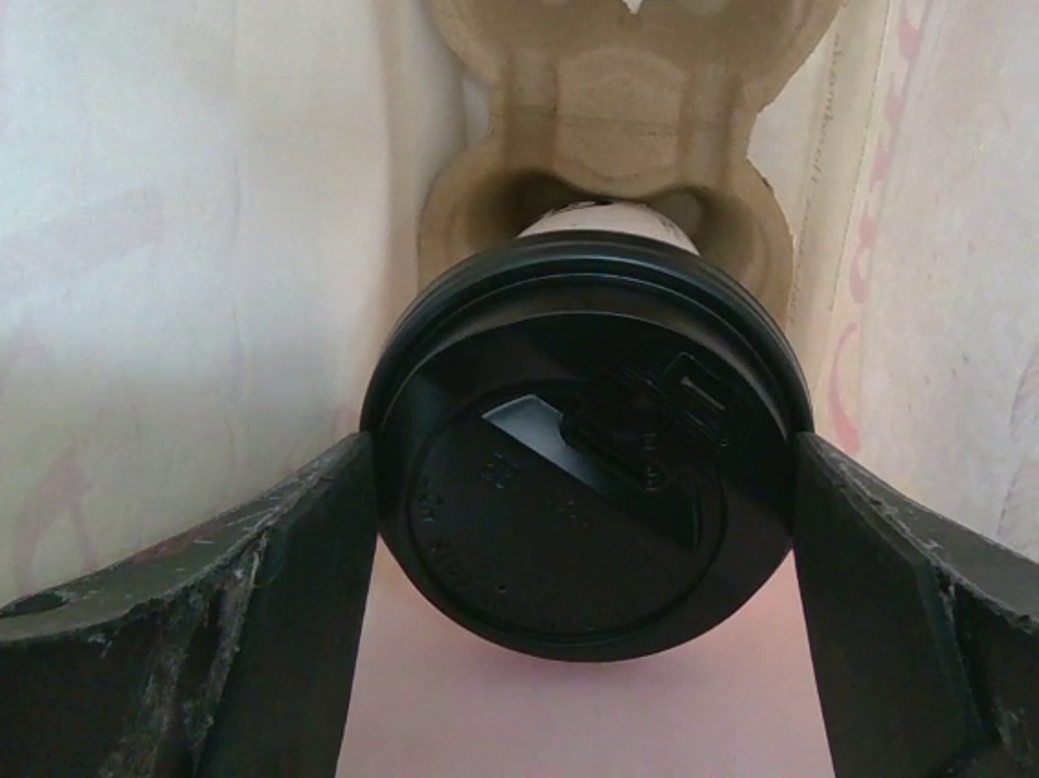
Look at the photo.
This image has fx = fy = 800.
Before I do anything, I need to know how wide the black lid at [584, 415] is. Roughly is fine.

~7 centimeters.

